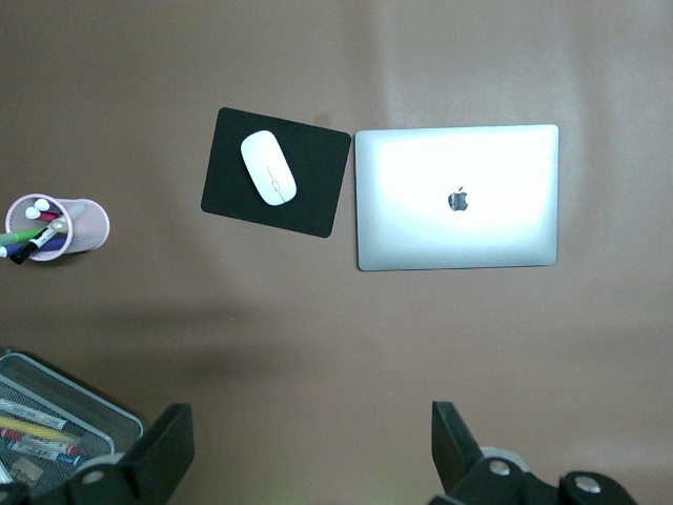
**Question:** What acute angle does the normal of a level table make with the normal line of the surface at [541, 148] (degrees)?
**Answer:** 1 degree

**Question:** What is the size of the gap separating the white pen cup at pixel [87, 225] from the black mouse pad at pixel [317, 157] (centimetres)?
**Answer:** 14.7 cm

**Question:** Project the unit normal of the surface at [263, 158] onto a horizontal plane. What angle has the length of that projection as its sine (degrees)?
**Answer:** 7 degrees

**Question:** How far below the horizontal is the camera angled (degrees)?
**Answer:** 84 degrees

